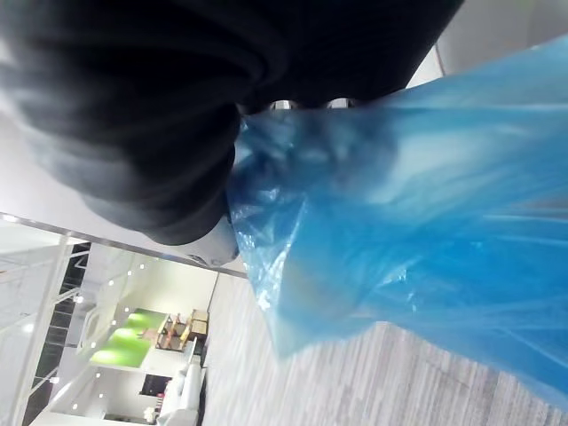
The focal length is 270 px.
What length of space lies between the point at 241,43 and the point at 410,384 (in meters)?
1.070

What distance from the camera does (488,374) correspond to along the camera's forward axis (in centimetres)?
64.5

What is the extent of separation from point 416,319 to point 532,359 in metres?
0.044

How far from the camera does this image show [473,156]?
7.3 centimetres

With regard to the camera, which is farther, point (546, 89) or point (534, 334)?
point (546, 89)

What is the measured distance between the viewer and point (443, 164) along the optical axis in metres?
0.073

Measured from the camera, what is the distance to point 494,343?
0.084 meters

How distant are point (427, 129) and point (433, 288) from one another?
4.5 cm

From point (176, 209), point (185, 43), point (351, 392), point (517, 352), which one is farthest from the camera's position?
point (351, 392)

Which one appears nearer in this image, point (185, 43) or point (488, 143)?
point (185, 43)

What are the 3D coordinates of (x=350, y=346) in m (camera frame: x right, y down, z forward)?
(0.340, 0.567, 1.217)

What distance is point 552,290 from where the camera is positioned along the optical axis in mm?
68

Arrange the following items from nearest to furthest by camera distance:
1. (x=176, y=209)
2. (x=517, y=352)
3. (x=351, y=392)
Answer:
1. (x=176, y=209)
2. (x=517, y=352)
3. (x=351, y=392)

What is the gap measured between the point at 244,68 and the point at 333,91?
0.091ft

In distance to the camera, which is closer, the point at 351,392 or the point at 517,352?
the point at 517,352

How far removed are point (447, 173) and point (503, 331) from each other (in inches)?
2.00

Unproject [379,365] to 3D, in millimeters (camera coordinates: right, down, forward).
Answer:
(393, 541, 1007)

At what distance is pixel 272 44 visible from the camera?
1.80 inches

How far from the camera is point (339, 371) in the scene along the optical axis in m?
1.235

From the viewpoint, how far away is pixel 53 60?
0.116 ft

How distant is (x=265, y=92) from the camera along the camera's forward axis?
0.213 ft

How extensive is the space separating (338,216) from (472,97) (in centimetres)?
5.1

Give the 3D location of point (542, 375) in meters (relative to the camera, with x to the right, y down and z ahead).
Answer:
(0.088, 0.050, 0.084)
